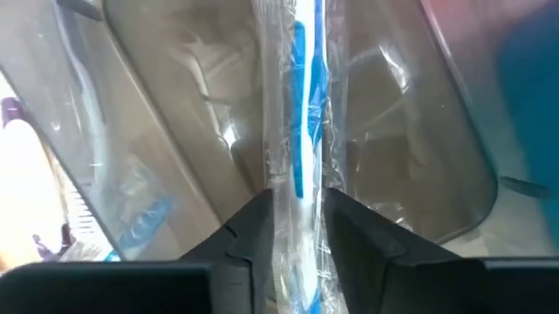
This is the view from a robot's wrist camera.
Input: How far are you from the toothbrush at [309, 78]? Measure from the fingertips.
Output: It's 4.6 cm.
